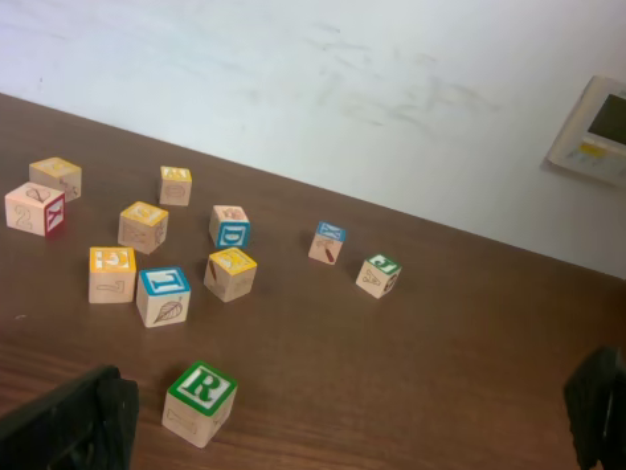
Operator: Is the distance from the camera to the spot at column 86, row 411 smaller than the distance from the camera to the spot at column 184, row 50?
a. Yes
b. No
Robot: a
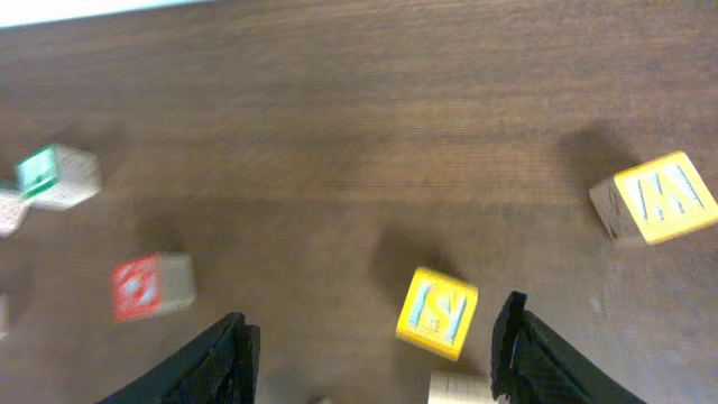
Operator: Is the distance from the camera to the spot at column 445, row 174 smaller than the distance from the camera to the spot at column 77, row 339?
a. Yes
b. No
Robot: a
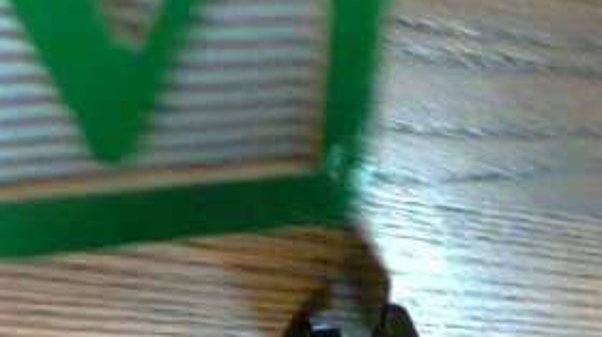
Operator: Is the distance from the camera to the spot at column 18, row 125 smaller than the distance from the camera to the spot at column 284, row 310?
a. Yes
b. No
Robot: a
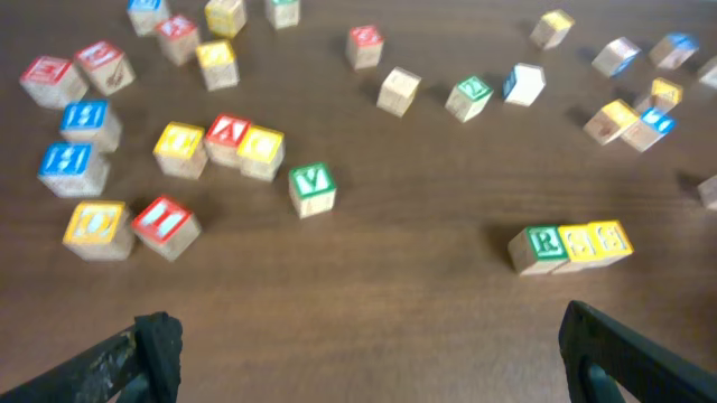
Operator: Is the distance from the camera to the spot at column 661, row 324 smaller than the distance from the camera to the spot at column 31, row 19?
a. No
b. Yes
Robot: b
